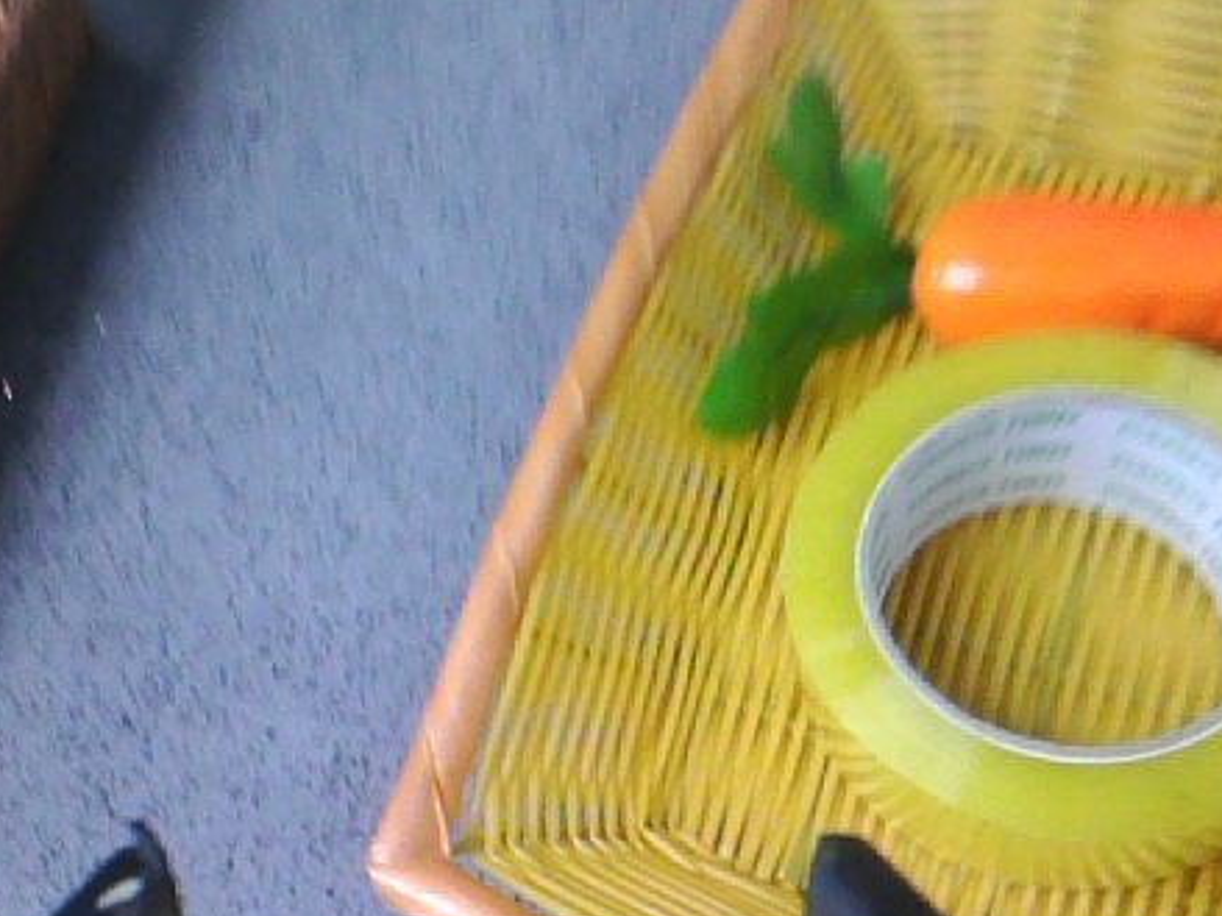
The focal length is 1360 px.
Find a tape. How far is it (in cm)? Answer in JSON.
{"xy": [1159, 435], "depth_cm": 28.5}
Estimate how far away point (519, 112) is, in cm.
44.8
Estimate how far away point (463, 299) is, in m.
0.42
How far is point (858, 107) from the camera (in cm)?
37.0
